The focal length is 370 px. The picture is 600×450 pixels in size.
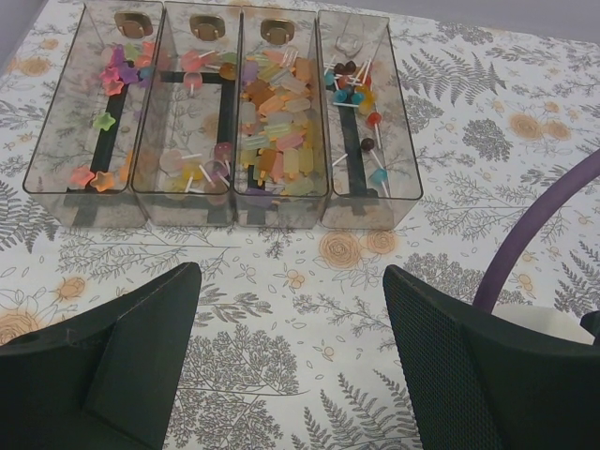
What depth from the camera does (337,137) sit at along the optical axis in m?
0.400

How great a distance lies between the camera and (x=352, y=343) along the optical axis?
0.305 metres

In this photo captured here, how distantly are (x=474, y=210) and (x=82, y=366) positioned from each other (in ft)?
1.258

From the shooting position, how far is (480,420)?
0.073m

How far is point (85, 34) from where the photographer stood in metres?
0.365

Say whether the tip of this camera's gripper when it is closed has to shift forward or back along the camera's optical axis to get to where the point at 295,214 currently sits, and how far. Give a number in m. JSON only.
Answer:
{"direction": "forward", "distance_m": 0.171}

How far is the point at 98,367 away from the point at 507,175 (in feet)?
1.422

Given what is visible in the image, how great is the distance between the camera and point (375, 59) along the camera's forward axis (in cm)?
42.1

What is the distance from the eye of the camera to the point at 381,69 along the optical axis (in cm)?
40.0

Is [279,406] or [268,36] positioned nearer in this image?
[279,406]

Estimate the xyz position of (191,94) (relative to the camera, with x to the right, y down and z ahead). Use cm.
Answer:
(-11.2, -14.9, 40.7)

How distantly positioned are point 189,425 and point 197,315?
8.1 cm

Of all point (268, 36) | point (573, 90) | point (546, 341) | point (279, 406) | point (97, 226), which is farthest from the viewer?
point (573, 90)

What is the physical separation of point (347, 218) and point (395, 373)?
0.135 metres

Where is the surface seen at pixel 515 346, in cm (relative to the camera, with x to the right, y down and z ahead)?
(4.1, 2.2, 6.8)

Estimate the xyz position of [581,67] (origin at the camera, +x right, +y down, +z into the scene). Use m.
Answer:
(0.393, -0.219, 0.494)

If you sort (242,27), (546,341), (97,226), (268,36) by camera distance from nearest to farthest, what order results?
(546,341)
(97,226)
(242,27)
(268,36)

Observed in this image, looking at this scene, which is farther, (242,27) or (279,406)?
(242,27)

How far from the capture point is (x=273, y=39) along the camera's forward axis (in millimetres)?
418

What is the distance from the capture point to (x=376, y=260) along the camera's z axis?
340 mm

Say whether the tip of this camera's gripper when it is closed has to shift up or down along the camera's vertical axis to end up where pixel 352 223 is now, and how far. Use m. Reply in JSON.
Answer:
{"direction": "up", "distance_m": 0.022}

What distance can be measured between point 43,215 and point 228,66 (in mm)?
249

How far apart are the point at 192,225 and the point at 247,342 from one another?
0.385ft

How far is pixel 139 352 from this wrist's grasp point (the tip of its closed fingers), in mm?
69

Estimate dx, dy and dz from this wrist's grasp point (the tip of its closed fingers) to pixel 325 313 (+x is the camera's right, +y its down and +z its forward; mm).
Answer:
(30, 55, 165)

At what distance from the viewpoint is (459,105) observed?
1.442 feet
